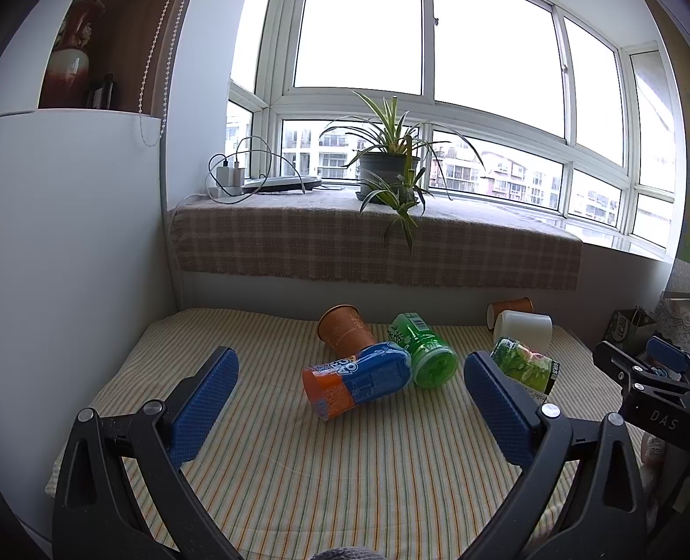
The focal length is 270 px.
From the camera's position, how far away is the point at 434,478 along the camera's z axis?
0.214 m

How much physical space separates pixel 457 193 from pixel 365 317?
94.5cm

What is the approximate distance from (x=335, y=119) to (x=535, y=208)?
44.47 inches

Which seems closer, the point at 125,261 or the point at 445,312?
the point at 125,261

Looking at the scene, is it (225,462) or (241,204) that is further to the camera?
(241,204)

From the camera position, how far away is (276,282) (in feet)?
1.703

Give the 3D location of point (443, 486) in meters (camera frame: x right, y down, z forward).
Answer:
(0.097, 0.207, 0.204)

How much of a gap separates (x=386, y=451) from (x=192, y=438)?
0.804 ft

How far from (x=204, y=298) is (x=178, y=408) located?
0.531 metres

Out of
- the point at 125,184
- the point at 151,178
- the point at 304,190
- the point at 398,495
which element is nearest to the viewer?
the point at 398,495

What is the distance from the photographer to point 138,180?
37.2 cm

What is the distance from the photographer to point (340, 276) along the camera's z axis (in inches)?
20.12

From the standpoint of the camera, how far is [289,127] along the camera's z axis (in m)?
1.101

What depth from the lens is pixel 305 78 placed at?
986 millimetres

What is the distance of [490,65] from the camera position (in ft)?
3.066

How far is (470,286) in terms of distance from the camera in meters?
0.515

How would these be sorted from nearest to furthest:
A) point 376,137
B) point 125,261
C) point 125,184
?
1. point 125,184
2. point 125,261
3. point 376,137

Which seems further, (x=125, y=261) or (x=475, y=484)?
(x=125, y=261)

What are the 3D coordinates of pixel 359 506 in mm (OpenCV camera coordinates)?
(12, 208, 188)

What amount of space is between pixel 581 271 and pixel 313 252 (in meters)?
0.648

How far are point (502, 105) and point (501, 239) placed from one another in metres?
1.093

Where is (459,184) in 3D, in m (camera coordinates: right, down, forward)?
(0.554, -0.463, 1.196)

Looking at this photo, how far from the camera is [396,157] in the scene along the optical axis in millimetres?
538
